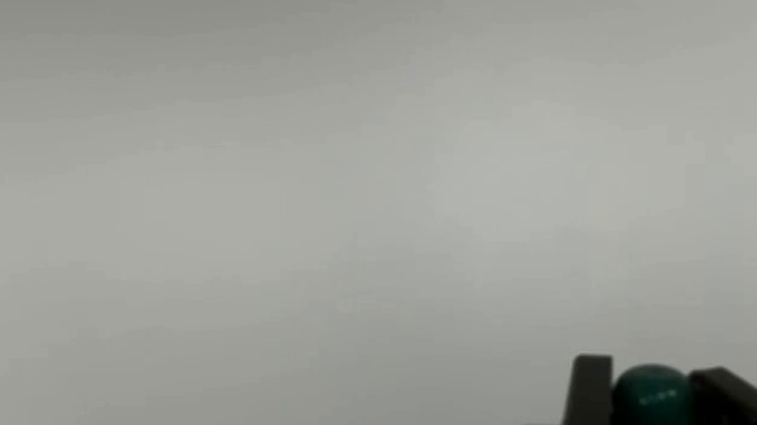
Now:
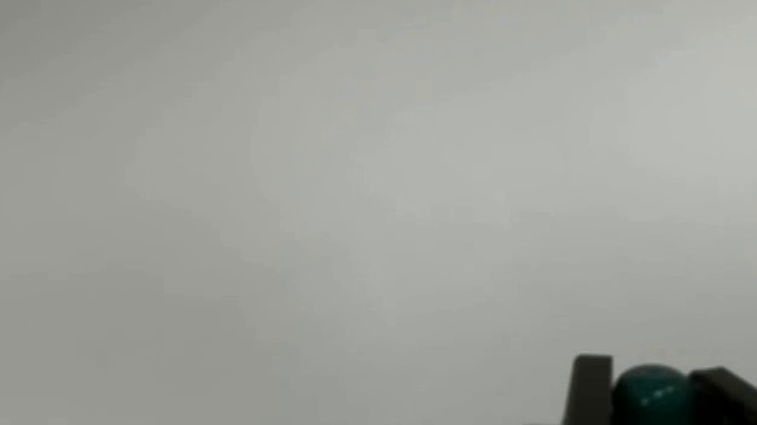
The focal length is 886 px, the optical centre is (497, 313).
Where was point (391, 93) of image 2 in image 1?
[541, 101]
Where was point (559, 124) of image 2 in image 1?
[695, 167]
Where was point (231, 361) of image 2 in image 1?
[336, 327]
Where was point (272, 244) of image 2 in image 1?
[396, 226]
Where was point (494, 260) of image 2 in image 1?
[597, 288]
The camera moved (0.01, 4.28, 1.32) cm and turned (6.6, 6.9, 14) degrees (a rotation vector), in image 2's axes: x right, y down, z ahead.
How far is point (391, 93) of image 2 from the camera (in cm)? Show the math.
Same point in image 1: (541, 101)
Lens distortion: small
Corrected for the turn = (541, 101) rotated by (-6.6, -6.9, -14) degrees = (396, 214)
Parallax in y = 214 − 93 = 121 px
Pixels from centre = 214 − 313 = -99 px
Depth = (focal length × move down − pixels from centre × move ahead) ÷ parallax = (886 × 4.28 − (-99) × 1.32) ÷ 121 = (3792.08 − (-130.68)) ÷ 121 = 3922.76 ÷ 121 = 32.4 cm
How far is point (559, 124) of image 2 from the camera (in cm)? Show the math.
Same point in image 1: (695, 167)
Lens distortion: small
Corrected for the turn = (695, 167) rotated by (-6.6, -6.9, -14) degrees = (557, 242)
Parallax in y = 242 − 124 = 118 px
Pixels from centre = 242 − 313 = -71 px
Depth = (focal length × move down − pixels from centre × move ahead) ÷ parallax = (886 × 4.28 − (-71) × 1.32) ÷ 118 = (3792.08 − (-93.72)) ÷ 118 = 3885.8 ÷ 118 = 32.9 cm
